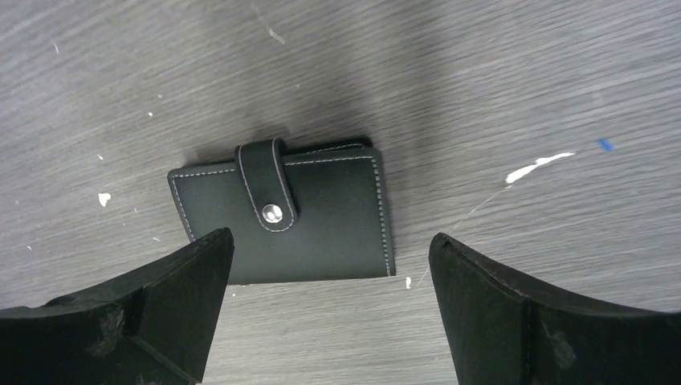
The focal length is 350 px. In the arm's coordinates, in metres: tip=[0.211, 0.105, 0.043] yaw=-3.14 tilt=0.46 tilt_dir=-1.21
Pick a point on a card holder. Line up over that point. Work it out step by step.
Card holder: pixel (299, 200)
Where the gripper would land: (335, 220)
Error right in the picture ≈ -0.017 m
Error up in the picture ≈ 0.010 m
Picture right, in the arm's axes = (cos(yaw), sin(yaw)) = (cos(-3.14), sin(-3.14)) = (-1.000, -0.002)
Picture up, in the arm's axes = (-sin(yaw), cos(yaw)) = (0.002, -1.000)
Move = error right × picture right + error up × picture up = -0.017 × (-1.000, -0.002) + 0.010 × (0.002, -1.000) = (0.017, -0.010) m
Target = tip + move = (0.211, 0.105) + (0.017, -0.010) = (0.228, 0.095) m
Length of the move = √(0.017² + (-0.010)²) = 0.01972 m
Lined up before the move (within 0.02 m)? 0.01972 < 0.02, so yes
